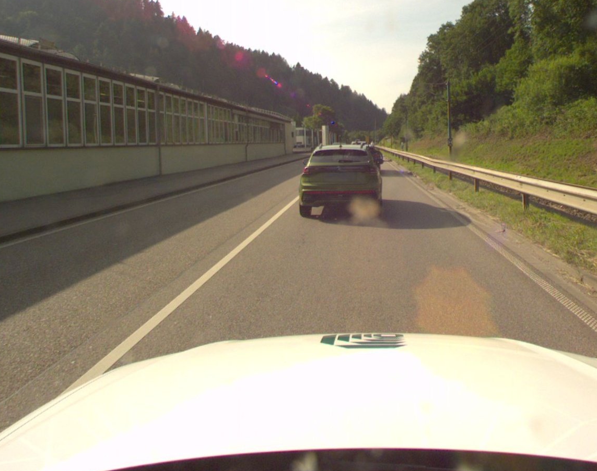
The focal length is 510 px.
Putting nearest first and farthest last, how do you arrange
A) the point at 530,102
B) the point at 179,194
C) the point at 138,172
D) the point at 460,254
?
the point at 460,254, the point at 179,194, the point at 138,172, the point at 530,102

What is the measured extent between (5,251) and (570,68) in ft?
129

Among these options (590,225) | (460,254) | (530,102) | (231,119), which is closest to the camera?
(460,254)

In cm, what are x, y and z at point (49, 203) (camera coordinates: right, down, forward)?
(-616, -89, 1357)

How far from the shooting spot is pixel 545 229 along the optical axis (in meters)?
7.38

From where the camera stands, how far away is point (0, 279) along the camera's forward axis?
259 inches

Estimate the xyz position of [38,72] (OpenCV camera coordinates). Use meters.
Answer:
(-8.91, -5.64, 17.94)

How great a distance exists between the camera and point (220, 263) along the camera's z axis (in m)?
6.86

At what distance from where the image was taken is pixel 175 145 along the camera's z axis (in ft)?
82.3

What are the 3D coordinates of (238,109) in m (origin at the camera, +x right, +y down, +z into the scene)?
(-4.39, -9.24, 37.35)

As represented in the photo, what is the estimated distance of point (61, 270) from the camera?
270 inches

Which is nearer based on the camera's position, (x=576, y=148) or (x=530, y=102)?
(x=576, y=148)

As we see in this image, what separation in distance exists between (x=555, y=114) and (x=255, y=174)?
23326 millimetres

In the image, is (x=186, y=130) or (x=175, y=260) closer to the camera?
(x=175, y=260)

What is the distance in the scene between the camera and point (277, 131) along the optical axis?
5448cm

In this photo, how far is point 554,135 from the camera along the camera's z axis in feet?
113

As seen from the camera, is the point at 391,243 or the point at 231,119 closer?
the point at 391,243

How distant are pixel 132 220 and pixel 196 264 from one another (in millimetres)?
4628

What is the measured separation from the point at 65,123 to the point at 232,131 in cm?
1993

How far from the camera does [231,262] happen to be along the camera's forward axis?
6.87 meters

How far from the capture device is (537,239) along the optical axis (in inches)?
275

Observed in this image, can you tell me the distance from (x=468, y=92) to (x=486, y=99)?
8.56ft

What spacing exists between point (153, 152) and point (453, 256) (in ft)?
60.5
